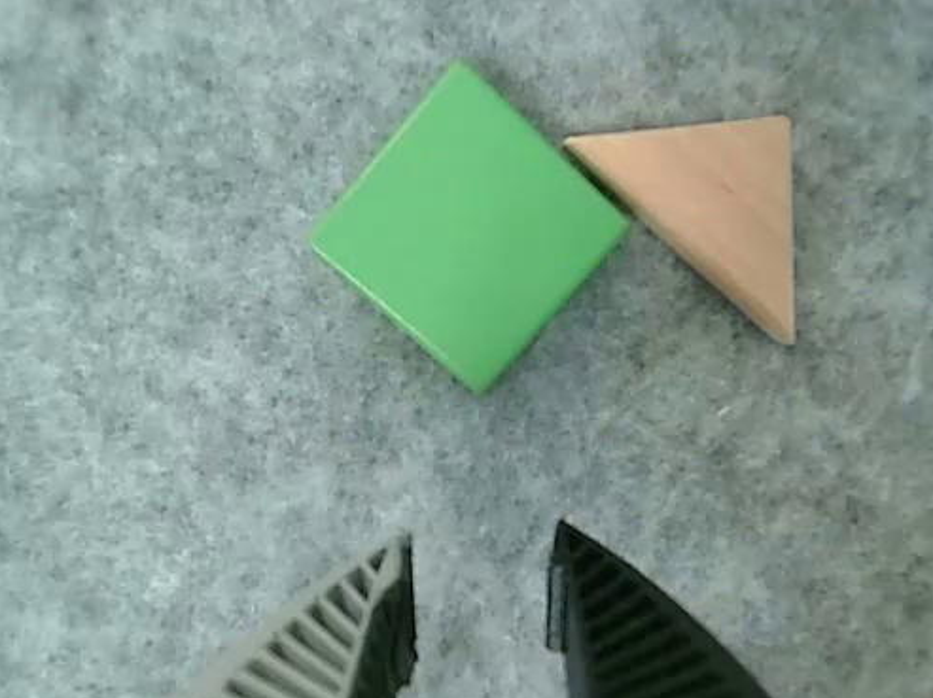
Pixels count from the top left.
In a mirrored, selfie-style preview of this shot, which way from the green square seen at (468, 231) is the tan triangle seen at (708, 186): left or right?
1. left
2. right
1
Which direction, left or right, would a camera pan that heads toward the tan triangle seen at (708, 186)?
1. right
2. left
1
